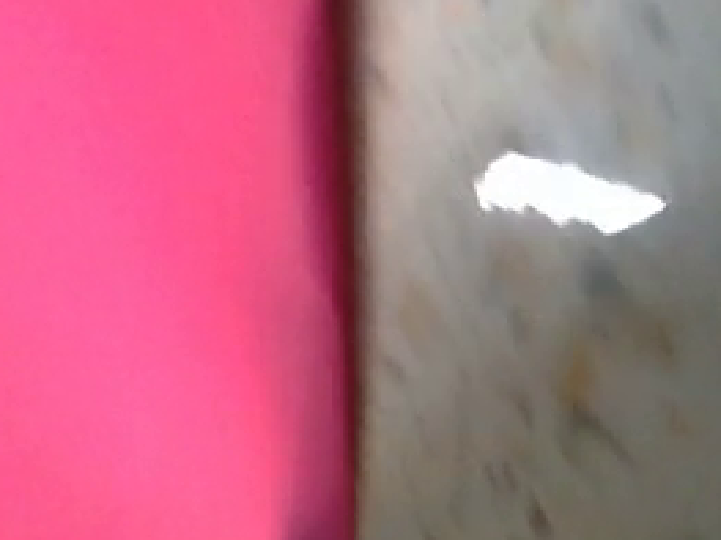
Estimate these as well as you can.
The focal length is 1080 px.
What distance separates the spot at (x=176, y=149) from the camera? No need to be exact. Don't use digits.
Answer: three inches
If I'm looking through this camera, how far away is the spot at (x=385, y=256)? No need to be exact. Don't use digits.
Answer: three inches
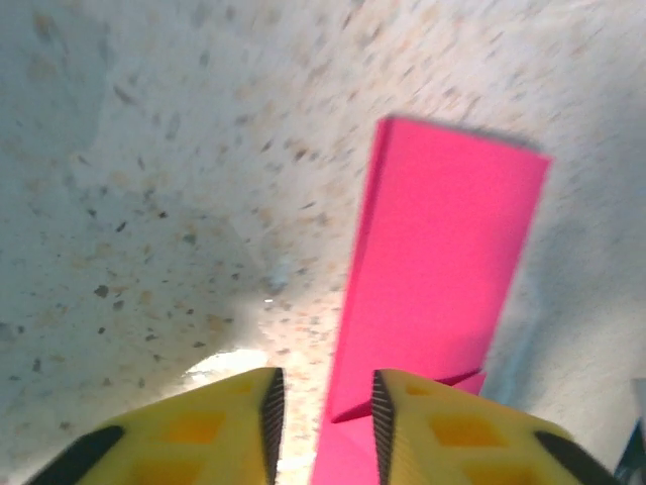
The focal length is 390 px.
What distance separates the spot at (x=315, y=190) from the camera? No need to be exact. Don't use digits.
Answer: four inches
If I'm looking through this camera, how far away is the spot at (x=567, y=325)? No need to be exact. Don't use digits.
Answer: ten inches
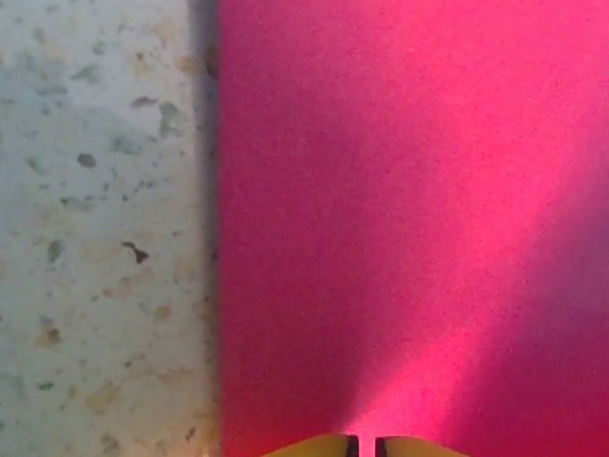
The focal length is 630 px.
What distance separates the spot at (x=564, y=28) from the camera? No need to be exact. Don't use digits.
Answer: four inches
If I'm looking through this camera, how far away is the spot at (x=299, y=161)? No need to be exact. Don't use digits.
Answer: three inches
